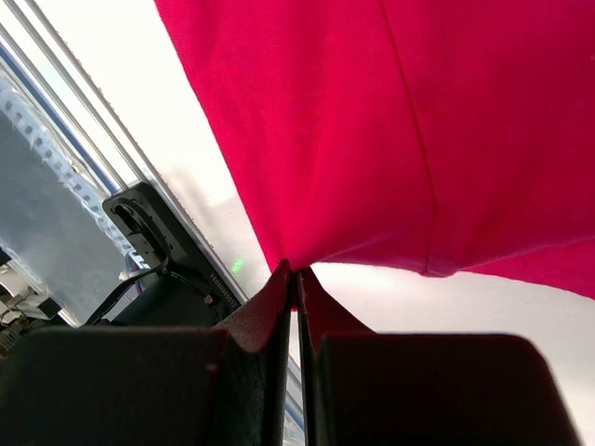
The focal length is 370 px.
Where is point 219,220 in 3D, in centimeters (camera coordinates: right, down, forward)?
(-5.2, -0.1, 23.9)

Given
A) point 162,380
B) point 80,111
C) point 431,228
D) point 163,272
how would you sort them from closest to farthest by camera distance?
1. point 162,380
2. point 431,228
3. point 80,111
4. point 163,272

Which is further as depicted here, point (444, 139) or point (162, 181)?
point (162, 181)

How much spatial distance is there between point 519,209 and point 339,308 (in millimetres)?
84

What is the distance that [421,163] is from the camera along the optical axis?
14.0 centimetres

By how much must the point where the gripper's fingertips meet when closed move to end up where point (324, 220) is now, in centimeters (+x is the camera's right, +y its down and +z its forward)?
(1.4, -1.9, 0.9)

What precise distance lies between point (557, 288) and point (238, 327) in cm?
13.2

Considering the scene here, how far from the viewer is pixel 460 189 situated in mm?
138

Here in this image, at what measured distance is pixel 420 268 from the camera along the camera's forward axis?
0.546 feet

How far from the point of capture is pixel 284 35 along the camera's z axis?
0.436 feet

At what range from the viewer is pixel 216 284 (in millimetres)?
281

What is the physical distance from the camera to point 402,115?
0.134 m

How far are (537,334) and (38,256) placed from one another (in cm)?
56.4

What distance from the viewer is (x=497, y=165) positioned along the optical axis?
0.128 meters

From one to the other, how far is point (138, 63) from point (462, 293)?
0.200 metres

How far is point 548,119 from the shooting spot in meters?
0.114

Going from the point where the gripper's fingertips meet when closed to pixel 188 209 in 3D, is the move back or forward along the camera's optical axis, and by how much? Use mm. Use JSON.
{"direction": "forward", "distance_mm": 99}

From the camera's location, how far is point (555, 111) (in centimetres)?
11.2

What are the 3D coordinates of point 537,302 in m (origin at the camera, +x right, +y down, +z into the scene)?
(0.103, 0.035, 0.156)

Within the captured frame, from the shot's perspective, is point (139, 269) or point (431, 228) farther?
point (139, 269)

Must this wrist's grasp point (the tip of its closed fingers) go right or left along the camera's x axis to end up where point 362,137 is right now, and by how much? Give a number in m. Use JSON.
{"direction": "right", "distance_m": 0.027}

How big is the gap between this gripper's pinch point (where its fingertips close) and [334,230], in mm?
24

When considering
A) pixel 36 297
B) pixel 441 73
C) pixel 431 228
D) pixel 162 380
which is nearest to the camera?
pixel 162 380

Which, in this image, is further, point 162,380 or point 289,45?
point 289,45

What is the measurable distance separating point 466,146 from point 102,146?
9.18 inches

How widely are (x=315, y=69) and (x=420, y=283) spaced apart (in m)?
0.114

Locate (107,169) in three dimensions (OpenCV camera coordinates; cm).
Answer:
(-14.3, -4.0, 27.0)
